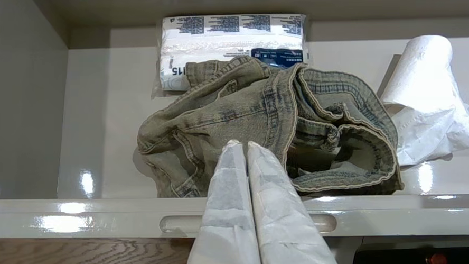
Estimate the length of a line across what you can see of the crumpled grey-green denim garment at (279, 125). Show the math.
Real size ≈ 29.9 cm
Opposite edges: (140, 127), (394, 124)
Apparent size = √((394 - 140)² + (127 - 124)²) = 254 px
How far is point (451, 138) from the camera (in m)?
0.41
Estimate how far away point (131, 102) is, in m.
0.46
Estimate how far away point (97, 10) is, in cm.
45.4
